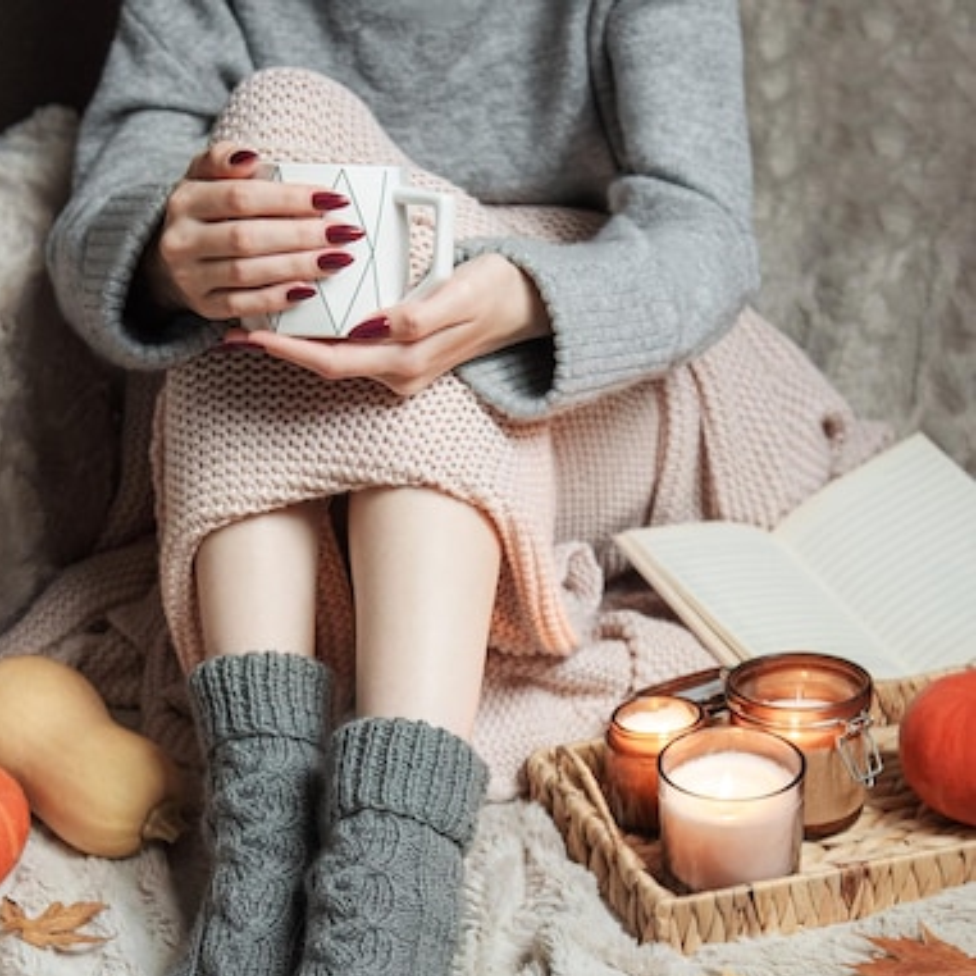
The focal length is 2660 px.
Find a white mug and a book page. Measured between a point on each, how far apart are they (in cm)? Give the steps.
White mug: at (367, 252), depth ≈ 134.2 cm
Book page: at (751, 595), depth ≈ 160.8 cm
Offset in the image plane ≈ 27.4 cm
Depth offset = 160.8 - 134.2 = 26.6 cm
Straight-line distance = √(offset in the image plane² + depth offset²) = √(27.4² + 26.6²) = 38.2 cm
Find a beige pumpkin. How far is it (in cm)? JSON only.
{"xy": [70, 756], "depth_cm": 153.4}
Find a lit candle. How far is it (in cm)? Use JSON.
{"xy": [813, 726], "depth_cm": 142.5}
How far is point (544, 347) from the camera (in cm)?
147.2
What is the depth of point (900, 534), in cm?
169.5
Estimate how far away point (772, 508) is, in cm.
169.8
